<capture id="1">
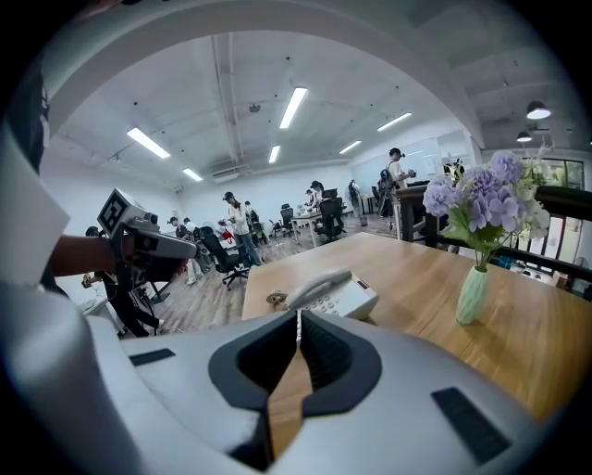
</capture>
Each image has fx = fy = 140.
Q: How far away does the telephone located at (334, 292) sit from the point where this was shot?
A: About 0.34 m
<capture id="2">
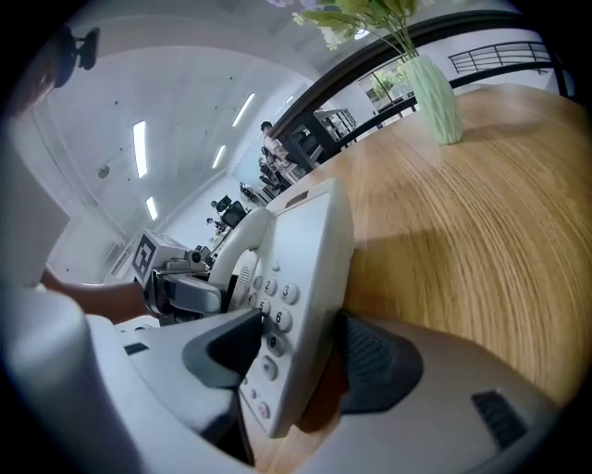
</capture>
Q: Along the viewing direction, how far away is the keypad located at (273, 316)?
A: About 0.10 m
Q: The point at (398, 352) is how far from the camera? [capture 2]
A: About 0.04 m
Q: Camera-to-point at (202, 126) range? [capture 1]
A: About 2.24 m
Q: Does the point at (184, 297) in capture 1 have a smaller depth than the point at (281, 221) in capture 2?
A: No
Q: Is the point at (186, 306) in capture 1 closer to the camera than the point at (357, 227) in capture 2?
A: No
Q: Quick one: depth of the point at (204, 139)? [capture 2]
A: About 3.58 m
